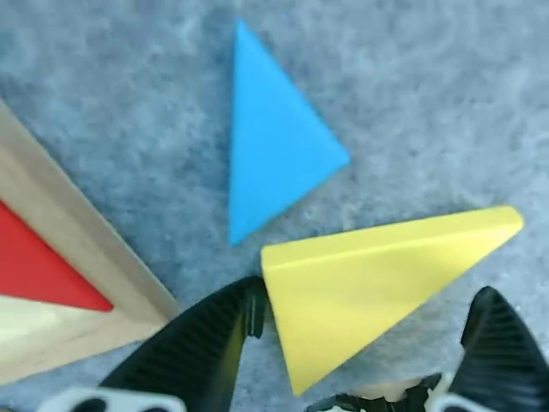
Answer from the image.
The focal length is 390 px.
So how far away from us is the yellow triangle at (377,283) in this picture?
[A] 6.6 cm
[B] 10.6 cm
[B]
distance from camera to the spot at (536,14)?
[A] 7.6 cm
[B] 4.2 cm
[A]
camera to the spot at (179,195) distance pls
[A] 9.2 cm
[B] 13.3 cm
[A]
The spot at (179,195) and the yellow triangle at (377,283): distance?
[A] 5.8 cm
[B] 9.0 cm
[A]
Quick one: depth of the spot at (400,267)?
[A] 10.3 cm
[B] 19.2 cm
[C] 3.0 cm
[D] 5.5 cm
[A]
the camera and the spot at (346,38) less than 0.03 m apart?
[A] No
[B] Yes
[A]
